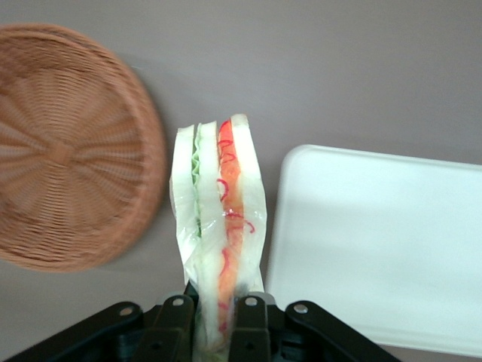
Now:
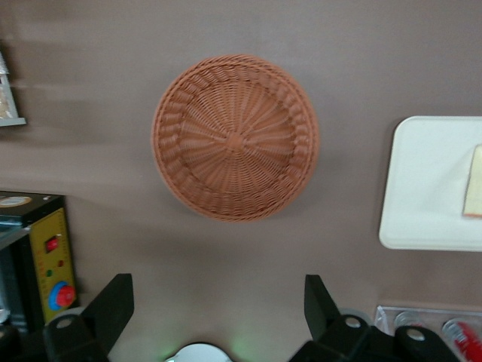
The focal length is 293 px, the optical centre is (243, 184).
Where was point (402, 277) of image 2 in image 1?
out of view
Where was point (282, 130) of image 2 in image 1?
[127, 146]
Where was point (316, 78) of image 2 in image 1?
[181, 82]
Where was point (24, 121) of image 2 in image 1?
out of view
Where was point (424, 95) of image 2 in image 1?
[323, 121]
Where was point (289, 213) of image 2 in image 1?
[139, 264]
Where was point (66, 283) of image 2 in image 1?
out of view
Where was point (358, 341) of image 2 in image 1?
on the gripper
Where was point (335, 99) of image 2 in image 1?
[205, 112]
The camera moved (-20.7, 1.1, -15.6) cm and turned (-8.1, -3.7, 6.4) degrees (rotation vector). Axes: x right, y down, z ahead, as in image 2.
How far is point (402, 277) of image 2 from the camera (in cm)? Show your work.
In image 1: out of view, so can't triangulate
Depth ≈ 62.6 cm
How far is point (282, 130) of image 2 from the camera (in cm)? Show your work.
In image 1: (127, 146)
Lens distortion: small
Corrected for the turn = (127, 146) rotated by (8.1, 3.7, -6.4) degrees = (140, 117)
Parallax in x = 140 − 282 = -142 px
Pixels from centre = 140 − 243 = -103 px
Depth = (focal length × move right − pixels from centre × move ahead) ÷ parallax = (293 × (-20.7) − (-103) × (-15.6)) ÷ (-142) = (-6065.1 − 1606.8) ÷ (-142) = -7671.9 ÷ (-142) = 54.0 cm
